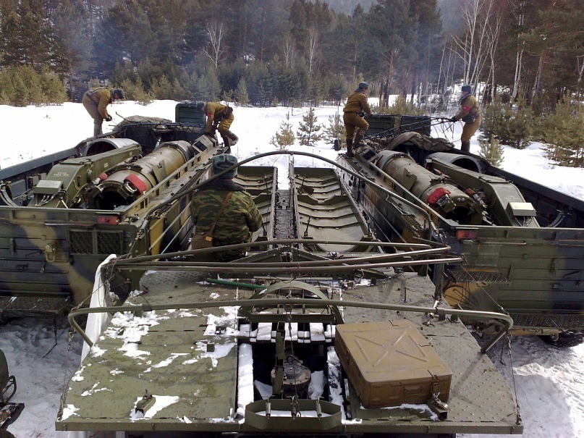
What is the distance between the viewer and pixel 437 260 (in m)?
3.32

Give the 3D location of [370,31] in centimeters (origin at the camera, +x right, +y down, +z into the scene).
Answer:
(569, -1364, 3434)

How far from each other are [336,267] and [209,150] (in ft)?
23.3

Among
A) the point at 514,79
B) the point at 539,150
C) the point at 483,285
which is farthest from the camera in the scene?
the point at 514,79

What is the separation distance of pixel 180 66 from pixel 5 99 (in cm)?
1542

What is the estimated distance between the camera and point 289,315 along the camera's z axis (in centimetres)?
337

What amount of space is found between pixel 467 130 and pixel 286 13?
36540 mm

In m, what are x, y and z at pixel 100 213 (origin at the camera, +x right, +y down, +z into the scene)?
(-2.01, -0.06, 4.95)

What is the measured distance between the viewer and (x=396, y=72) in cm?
4309

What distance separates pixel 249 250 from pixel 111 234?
148cm

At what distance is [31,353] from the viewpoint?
5168 millimetres

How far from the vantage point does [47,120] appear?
67.4ft

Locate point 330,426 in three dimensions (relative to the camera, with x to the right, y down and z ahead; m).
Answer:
(0.21, 1.13, 2.58)

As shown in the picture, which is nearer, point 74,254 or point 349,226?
point 74,254

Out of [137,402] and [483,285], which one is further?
[483,285]

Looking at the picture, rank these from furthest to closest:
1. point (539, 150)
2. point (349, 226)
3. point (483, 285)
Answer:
point (539, 150) > point (349, 226) > point (483, 285)

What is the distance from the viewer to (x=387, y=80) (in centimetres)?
3397

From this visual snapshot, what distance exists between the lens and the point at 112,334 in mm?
3387

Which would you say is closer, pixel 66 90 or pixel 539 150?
pixel 539 150

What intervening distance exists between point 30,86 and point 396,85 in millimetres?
37256

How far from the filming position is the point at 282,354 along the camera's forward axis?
296 cm

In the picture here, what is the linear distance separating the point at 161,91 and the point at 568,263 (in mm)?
30115

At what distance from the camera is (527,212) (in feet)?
18.1
